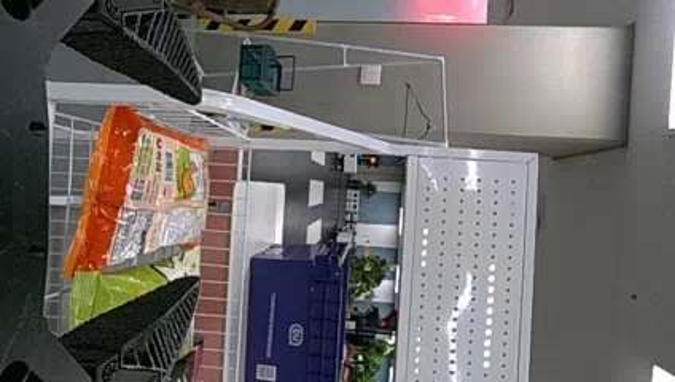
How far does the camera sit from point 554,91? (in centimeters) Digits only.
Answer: 207.2
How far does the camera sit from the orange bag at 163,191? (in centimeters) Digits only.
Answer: 38.5
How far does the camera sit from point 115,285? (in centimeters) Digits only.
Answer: 34.3
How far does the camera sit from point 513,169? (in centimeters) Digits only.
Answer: 50.9
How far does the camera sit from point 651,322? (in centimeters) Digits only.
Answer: 177.6
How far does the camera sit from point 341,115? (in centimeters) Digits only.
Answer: 219.0
